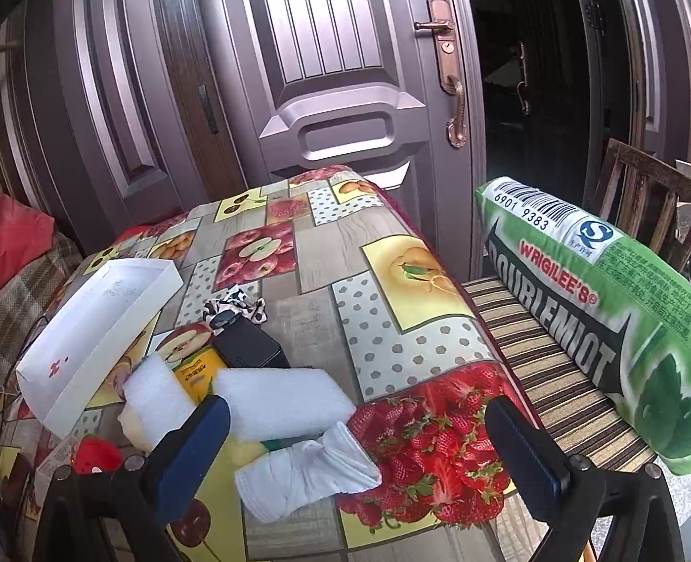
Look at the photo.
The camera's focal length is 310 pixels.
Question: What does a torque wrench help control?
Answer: How tightly a bolt is turned.

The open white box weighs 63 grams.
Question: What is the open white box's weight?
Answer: 63 grams.

Question: camera to the rolled white sock near (306, 468) distance pls
In m, please.
Answer: 0.151m

Question: I wonder if point (234, 79) is further away from the camera than point (142, 249). Reply YES or NO.
Answer: YES

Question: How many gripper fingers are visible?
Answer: Two.

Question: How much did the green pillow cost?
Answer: Can't tell from the photo.

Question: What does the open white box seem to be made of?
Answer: It seems to be made of cardboard.

